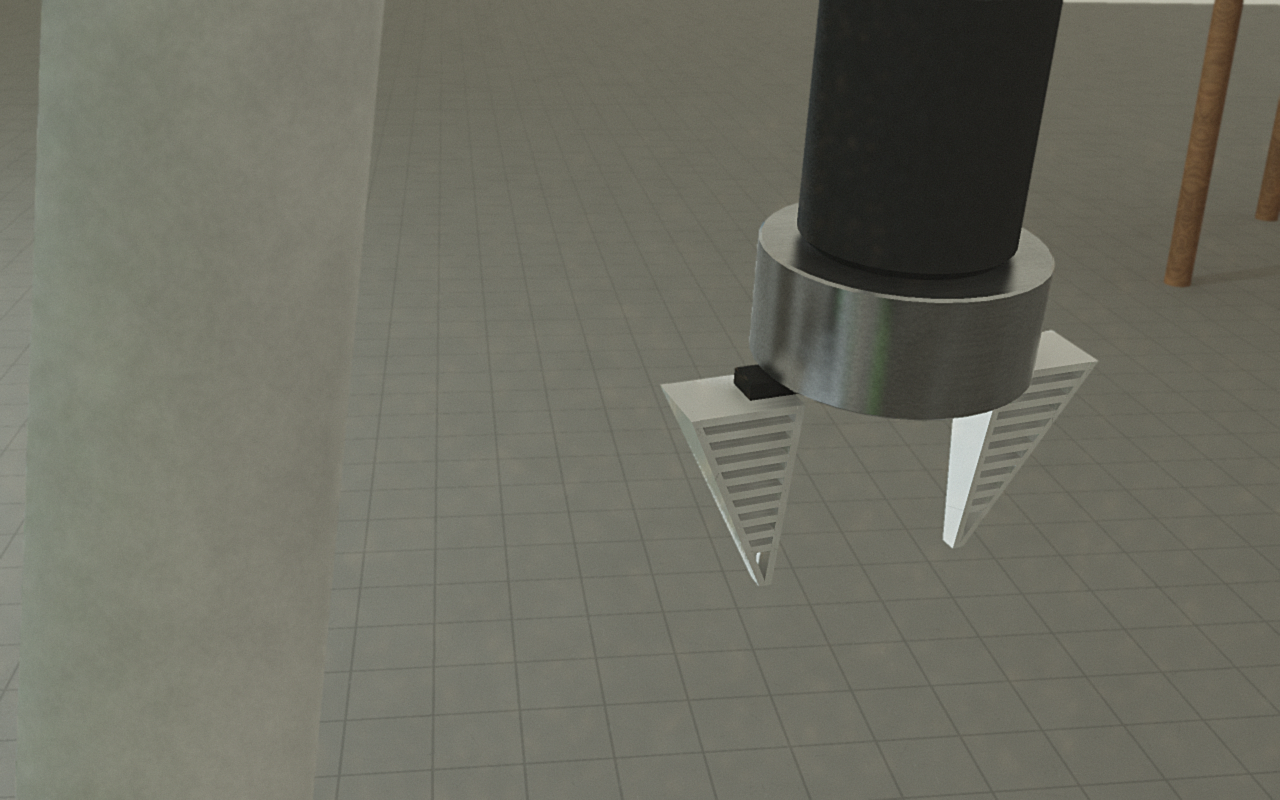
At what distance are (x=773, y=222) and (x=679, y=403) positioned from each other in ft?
0.204

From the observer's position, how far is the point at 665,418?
108.9 centimetres

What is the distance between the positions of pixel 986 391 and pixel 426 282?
3.611ft

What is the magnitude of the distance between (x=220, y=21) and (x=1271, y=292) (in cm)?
148.5

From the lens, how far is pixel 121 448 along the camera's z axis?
0.585 ft

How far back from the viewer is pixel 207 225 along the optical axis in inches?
6.80

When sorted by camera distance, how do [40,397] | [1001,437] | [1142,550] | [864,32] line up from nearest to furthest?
1. [40,397]
2. [864,32]
3. [1001,437]
4. [1142,550]

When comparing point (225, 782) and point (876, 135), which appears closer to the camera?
point (225, 782)

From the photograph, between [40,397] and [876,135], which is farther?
[876,135]

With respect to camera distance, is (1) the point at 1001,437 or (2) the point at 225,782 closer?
(2) the point at 225,782

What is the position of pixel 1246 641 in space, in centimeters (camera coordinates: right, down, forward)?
(36.1, 14.4, 79.7)

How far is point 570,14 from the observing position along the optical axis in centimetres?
373.5

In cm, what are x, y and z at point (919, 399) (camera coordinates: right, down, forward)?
(7.6, 0.0, 36.2)

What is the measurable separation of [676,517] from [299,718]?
72.9 cm

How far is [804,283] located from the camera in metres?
0.362

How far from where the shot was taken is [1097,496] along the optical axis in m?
0.975

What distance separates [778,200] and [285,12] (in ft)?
5.399

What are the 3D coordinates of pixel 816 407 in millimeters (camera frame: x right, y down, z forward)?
(148, 6, 1119)

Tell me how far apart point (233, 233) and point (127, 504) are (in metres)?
0.039

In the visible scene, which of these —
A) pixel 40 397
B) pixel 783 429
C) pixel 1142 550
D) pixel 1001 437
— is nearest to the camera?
pixel 40 397

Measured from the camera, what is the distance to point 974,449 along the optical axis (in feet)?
1.399

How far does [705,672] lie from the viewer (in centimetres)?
75.3

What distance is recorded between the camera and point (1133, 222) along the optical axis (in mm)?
1723
